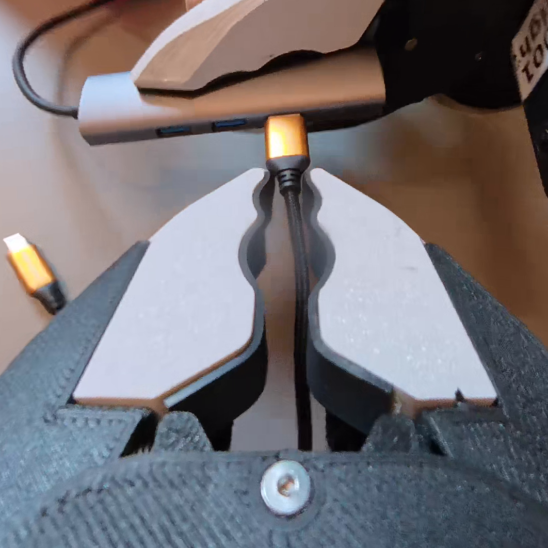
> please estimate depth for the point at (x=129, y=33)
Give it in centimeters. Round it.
22 centimeters
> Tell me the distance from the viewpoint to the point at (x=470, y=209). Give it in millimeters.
251 millimeters
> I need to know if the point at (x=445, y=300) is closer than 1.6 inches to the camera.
No
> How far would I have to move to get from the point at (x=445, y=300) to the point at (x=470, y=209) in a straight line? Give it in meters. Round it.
0.20 meters
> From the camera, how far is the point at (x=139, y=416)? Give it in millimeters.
67 millimeters
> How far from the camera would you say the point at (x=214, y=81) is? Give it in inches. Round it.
6 inches
